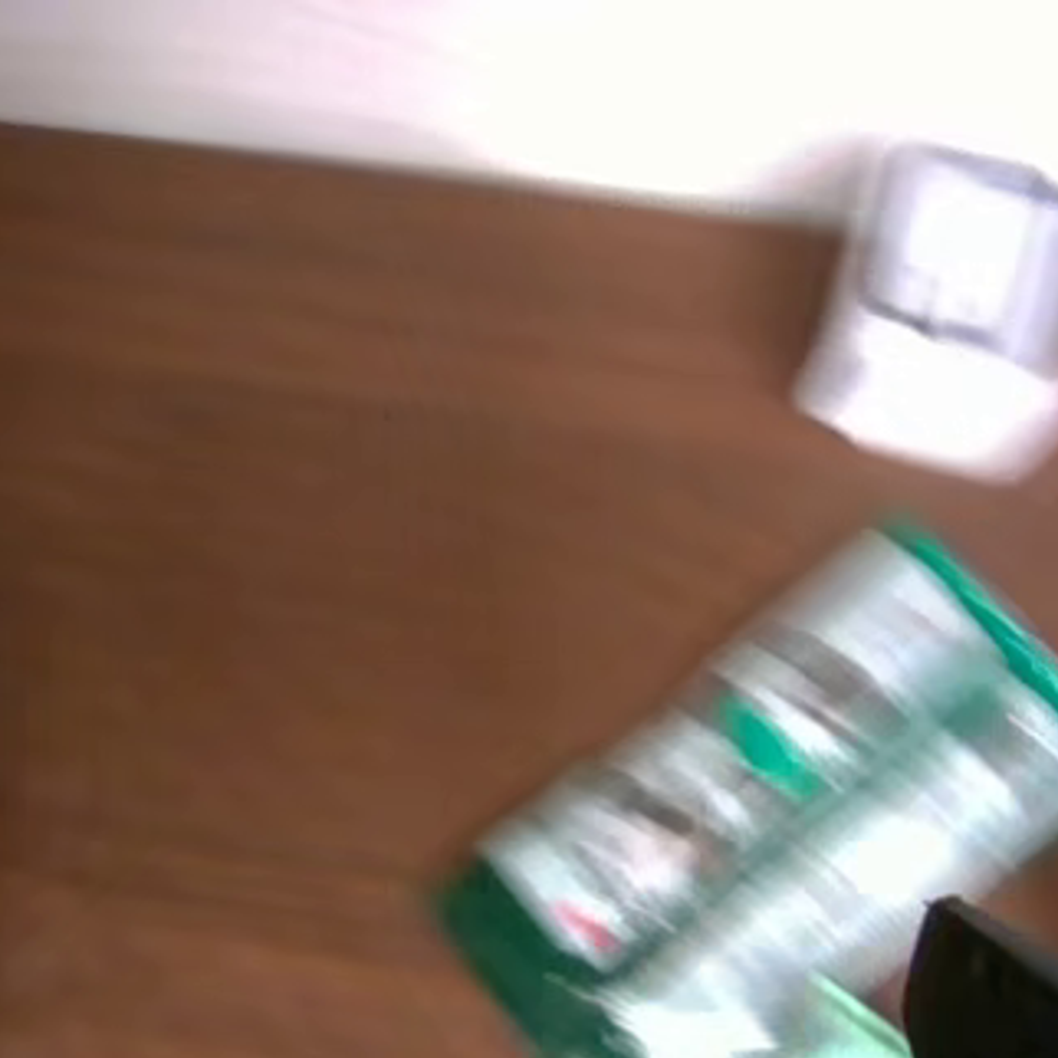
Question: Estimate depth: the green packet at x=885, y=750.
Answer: 0.461 m

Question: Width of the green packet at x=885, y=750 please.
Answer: 0.137 m

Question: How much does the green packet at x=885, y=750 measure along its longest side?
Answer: 0.293 m

